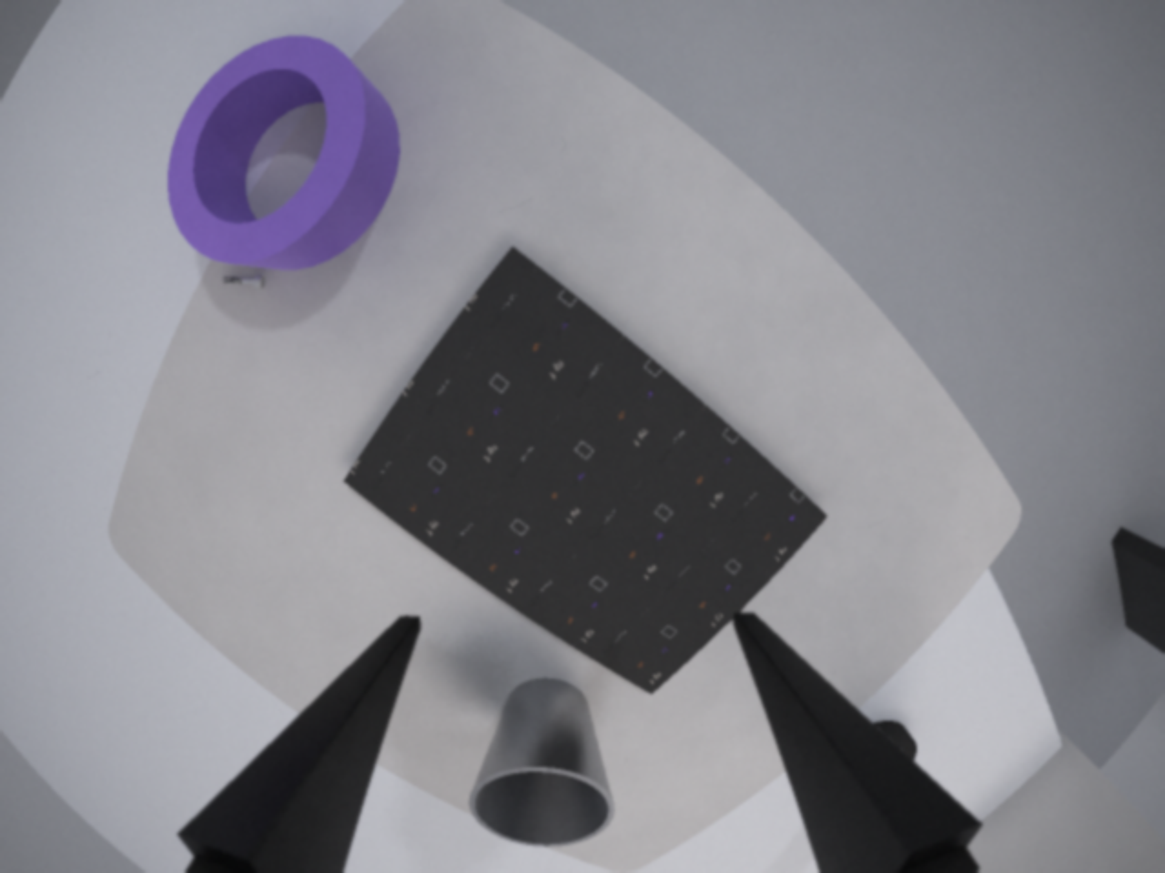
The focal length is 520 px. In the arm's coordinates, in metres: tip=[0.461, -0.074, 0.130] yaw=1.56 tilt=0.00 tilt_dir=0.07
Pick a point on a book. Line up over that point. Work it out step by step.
Book: pixel (581, 479)
Going straight down, the gripper lands at: (575, 493)
Error right in the picture: about 0.003 m
Error up in the picture: about 0.007 m
Picture right, in the arm's axes = (cos(yaw), sin(yaw)) = (cos(1.56), sin(1.56)) = (0.011, 1.000)
Picture up, in the arm's axes = (-sin(yaw), cos(yaw)) = (-1.000, 0.011)
Move = error right * picture right + error up * picture up = 0.003 * (0.011, 1.000) + 0.007 * (-1.000, 0.011) = (-0.007, 0.003) m
New position = tip + move = (0.461, -0.074) + (-0.007, 0.003) = (0.454, -0.071) m
Distance to move = sqrt((-0.007)^2 + 0.003^2) = 0.008 m
Already lined up (within 0.02 m)? 0.008 < 0.02, so yes
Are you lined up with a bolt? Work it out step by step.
Bolt: pixel (255, 280)
Going straight down, the gripper lands at: (575, 493)
Error right in the picture: about -0.166 m
Error up in the picture: about 0.112 m
Picture right, in the arm's axes = (cos(yaw), sin(yaw)) = (cos(1.56), sin(1.56)) = (0.011, 1.000)
Picture up, in the arm's axes = (-sin(yaw), cos(yaw)) = (-1.000, 0.011)
Move = error right * picture right + error up * picture up = -0.166 * (0.011, 1.000) + 0.112 * (-1.000, 0.011) = (-0.114, -0.165) m
New position = tip + move = (0.461, -0.074) + (-0.114, -0.165) = (0.347, -0.239) m
Distance to move = sqrt((-0.114)^2 + (-0.165)^2) = 0.201 m
Lined up (within 0.02 m)? 0.201 >= 0.02, so no
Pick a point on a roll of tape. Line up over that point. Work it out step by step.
Roll of tape: pixel (235, 135)
Going straight down, the gripper lands at: (575, 493)
Error right in the picture: about -0.175 m
Error up in the picture: about 0.192 m
Picture right, in the arm's axes = (cos(yaw), sin(yaw)) = (cos(1.56), sin(1.56)) = (0.011, 1.000)
Picture up, in the arm's axes = (-sin(yaw), cos(yaw)) = (-1.000, 0.011)
Move = error right * picture right + error up * picture up = -0.175 * (0.011, 1.000) + 0.192 * (-1.000, 0.011) = (-0.194, -0.173) m
New position = tip + move = (0.461, -0.074) + (-0.194, -0.173) = (0.267, -0.247) m
Distance to move = sqrt((-0.194)^2 + (-0.173)^2) = 0.260 m
Already lined up (within 0.02 m)? 0.260 >= 0.02, so no
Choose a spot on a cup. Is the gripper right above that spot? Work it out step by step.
Cup: pixel (543, 742)
Going straight down, the gripper lands at: (575, 493)
Error right in the picture: about -0.018 m
Error up in the picture: about -0.114 m
Picture right, in the arm's axes = (cos(yaw), sin(yaw)) = (cos(1.56), sin(1.56)) = (0.011, 1.000)
Picture up, in the arm's axes = (-sin(yaw), cos(yaw)) = (-1.000, 0.011)
Move = error right * picture right + error up * picture up = -0.018 * (0.011, 1.000) + (-0.114) * (-1.000, 0.011) = (0.114, -0.019) m
New position = tip + move = (0.461, -0.074) + (0.114, -0.019) = (0.575, -0.093) m
Distance to move = sqrt(0.114^2 + (-0.019)^2) = 0.116 m
Lined up (within 0.02 m)? 0.116 >= 0.02, so no
